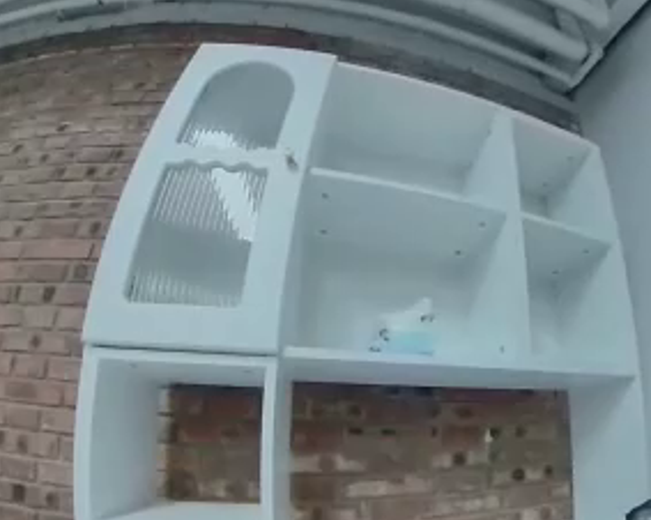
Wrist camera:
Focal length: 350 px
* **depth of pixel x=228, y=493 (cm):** 66.0
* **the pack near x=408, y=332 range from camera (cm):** 52.8
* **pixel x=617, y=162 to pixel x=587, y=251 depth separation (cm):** 35.6
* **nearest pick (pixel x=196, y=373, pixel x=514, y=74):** pixel x=196, y=373
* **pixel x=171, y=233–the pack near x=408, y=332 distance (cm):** 39.8
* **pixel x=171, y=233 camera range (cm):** 57.9
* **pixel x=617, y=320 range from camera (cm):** 55.2
